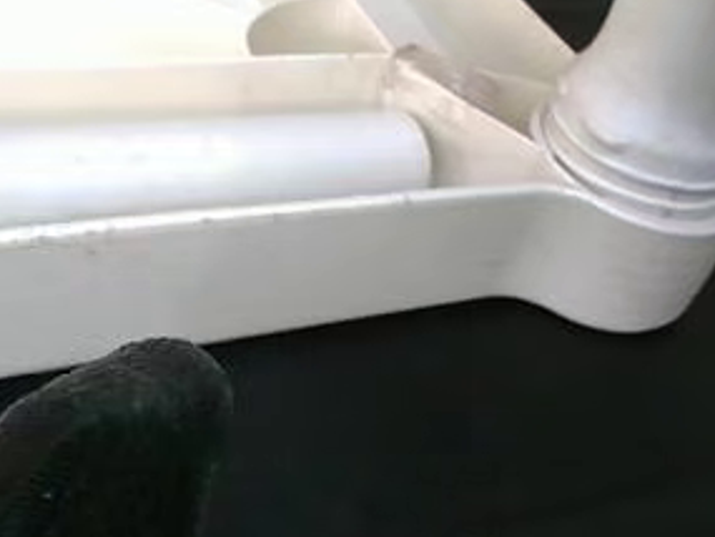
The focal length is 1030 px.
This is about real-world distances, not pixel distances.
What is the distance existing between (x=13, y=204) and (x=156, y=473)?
121mm

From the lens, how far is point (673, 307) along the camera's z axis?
0.769 feet

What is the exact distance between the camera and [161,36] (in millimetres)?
241

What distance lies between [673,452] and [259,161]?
4.24 inches

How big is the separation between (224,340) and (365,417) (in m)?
0.033

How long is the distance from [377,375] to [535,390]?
36mm

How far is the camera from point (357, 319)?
22.8 cm

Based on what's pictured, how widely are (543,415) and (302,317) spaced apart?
55mm

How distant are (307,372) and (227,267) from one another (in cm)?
2.9

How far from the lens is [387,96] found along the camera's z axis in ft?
0.781

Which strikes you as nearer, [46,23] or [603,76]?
[603,76]

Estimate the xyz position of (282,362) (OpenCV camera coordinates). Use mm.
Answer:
(-15, 19, 215)

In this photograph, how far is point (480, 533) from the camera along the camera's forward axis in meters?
0.194

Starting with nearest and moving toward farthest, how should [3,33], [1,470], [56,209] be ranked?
[1,470] < [56,209] < [3,33]

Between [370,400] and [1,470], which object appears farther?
[370,400]

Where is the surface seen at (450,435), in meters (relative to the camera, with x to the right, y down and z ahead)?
(0.019, 0.034, 0.209)

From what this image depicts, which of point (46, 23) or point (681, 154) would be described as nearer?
point (681, 154)

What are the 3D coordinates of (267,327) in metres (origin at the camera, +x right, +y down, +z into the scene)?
(-0.018, 0.012, 0.215)

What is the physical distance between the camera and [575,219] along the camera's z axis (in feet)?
0.714

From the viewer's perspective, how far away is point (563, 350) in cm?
23.3

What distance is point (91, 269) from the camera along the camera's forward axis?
19.2 cm

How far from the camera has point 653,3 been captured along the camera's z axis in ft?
0.650

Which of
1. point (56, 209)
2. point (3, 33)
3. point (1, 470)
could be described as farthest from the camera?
point (3, 33)
